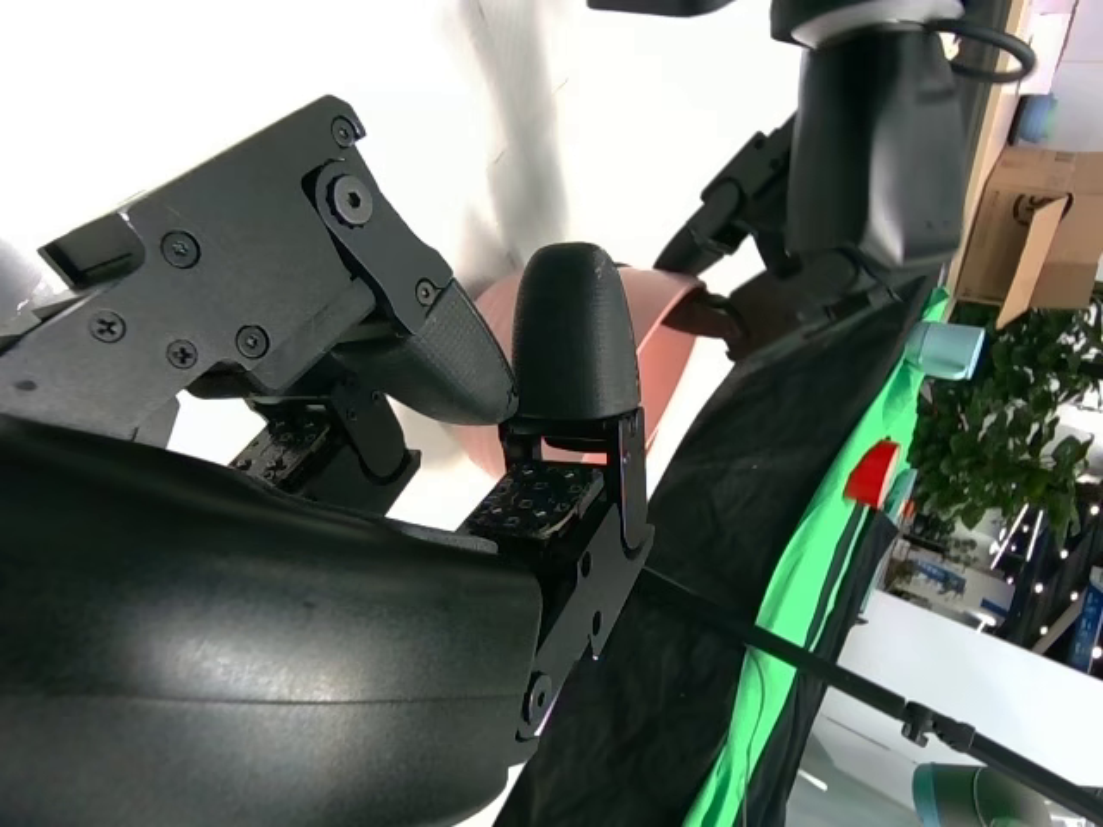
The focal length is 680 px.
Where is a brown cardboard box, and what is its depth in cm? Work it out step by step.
Location: (1036, 242)
Edges: (1015, 316), (1062, 154)
Span in the image = sqrt((1062 - 1015)^2 + (316 - 154)^2) = 169 px
True span ≈ 33.9 cm
Depth = focal length * true span / span in the image = 680 * 33.9 / 169 = 136.4 cm
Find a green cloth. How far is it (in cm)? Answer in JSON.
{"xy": [786, 610], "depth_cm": 90.1}
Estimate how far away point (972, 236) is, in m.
1.487
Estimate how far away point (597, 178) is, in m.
0.400
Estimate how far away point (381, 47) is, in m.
0.251
